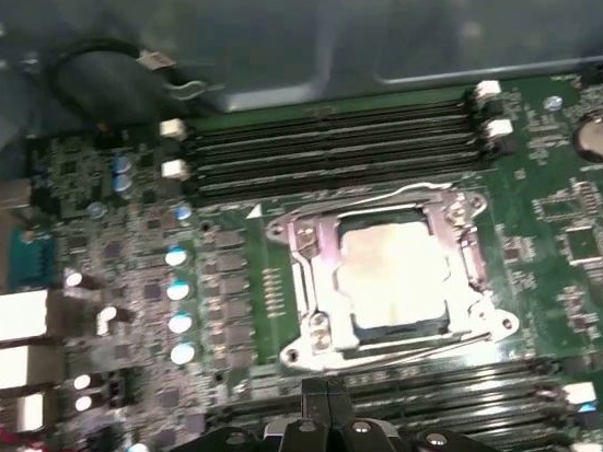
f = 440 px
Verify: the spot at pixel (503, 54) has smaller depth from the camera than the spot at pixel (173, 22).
No.
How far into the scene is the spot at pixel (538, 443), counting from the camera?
0.171 m.
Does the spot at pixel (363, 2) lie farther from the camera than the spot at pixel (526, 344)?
No.
